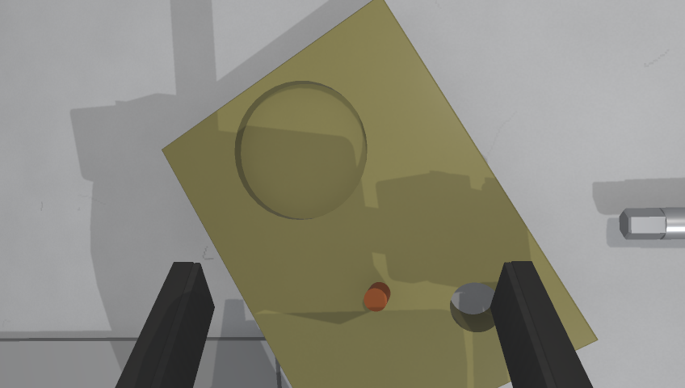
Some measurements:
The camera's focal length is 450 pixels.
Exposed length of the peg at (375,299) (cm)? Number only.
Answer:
1
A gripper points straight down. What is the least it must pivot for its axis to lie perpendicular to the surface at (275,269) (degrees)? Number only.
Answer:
0
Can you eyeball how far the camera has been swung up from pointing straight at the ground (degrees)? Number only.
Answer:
13
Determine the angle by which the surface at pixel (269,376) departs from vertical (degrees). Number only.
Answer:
90
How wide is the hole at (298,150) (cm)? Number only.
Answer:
5
